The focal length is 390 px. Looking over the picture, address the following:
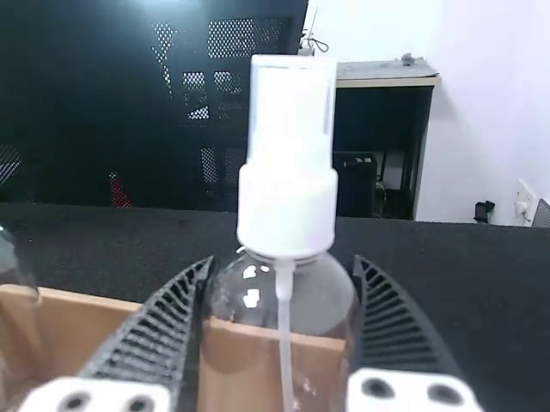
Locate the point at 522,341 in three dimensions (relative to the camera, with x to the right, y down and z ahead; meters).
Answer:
(0.119, 0.066, 0.184)

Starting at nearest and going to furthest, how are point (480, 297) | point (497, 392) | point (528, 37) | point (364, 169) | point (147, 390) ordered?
point (147, 390) < point (497, 392) < point (480, 297) < point (528, 37) < point (364, 169)

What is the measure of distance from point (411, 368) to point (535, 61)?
55.86 inches

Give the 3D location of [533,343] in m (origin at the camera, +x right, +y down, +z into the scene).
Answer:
(0.123, 0.066, 0.182)

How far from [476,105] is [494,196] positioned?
0.367 m

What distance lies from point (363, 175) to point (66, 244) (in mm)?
1447

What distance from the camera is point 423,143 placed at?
65.42 inches

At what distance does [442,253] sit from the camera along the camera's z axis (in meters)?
0.247

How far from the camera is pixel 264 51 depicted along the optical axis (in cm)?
42.8

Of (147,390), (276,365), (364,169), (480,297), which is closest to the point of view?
(147,390)

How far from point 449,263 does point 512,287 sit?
3.5cm

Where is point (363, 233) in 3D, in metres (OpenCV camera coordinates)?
(0.065, 0.022, 0.272)

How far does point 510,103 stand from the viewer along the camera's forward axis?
1.380 metres

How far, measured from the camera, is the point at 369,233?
27.1cm

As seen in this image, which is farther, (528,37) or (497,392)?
(528,37)

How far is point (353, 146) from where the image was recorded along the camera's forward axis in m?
1.720

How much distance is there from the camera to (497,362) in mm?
174

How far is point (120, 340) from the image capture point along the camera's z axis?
0.291 ft

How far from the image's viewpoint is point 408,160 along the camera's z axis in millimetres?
1747

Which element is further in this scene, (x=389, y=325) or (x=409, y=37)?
(x=409, y=37)

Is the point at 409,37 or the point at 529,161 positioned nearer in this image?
the point at 529,161

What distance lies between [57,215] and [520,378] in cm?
31.9

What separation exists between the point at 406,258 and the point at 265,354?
0.167m
